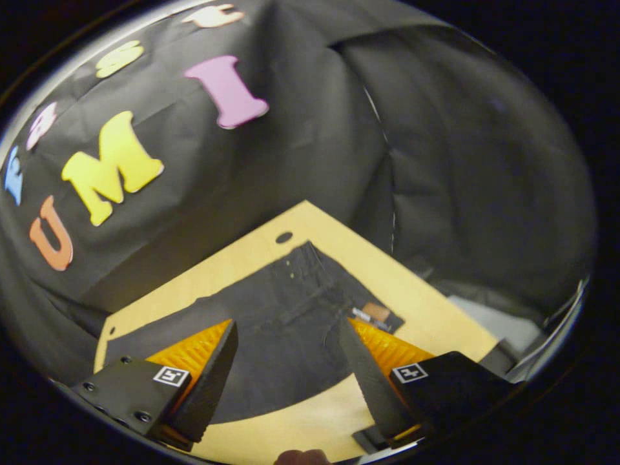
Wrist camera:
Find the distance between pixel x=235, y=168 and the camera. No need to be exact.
22 inches.
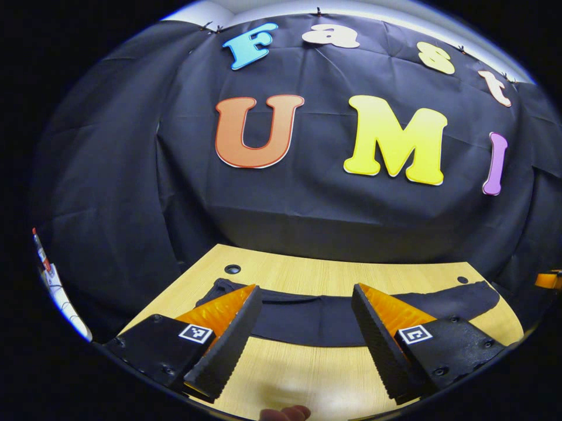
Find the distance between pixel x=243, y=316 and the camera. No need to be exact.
4 inches.
